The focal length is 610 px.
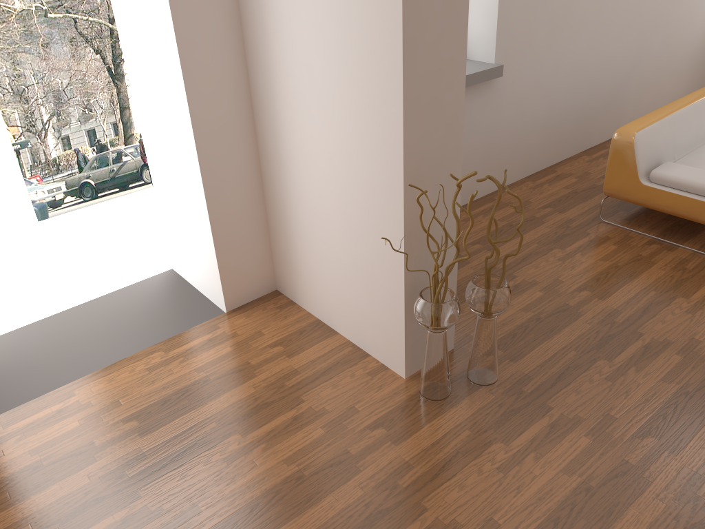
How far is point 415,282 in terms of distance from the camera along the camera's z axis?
2.73m

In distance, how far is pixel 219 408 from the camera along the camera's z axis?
2.85 m

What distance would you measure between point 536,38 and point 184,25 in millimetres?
2760

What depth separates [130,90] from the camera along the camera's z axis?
190 inches

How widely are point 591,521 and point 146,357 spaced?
7.31 feet

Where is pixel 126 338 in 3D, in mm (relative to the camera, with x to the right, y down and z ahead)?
(-1480, 484, 3996)

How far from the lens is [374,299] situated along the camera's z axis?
292 cm

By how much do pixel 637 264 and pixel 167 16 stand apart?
300cm

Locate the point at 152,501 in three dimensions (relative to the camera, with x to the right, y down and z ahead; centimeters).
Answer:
(-79, 94, 241)

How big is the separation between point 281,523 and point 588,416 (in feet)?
4.59

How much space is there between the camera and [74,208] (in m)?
4.88

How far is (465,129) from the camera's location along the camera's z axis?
4.32 meters

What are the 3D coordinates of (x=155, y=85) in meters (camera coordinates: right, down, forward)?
(-1.02, -0.92, 3.15)

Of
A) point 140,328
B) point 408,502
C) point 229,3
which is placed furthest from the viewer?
point 140,328

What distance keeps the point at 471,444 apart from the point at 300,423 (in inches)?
29.8

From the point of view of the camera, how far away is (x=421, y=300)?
258 cm

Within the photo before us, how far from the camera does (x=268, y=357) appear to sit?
3160 mm

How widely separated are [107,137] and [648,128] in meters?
3.98

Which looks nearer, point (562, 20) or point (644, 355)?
point (644, 355)

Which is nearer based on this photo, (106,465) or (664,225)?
(106,465)

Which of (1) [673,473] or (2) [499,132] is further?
(2) [499,132]

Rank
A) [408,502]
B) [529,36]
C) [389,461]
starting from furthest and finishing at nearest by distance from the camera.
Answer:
[529,36], [389,461], [408,502]

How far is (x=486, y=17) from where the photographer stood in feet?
13.7
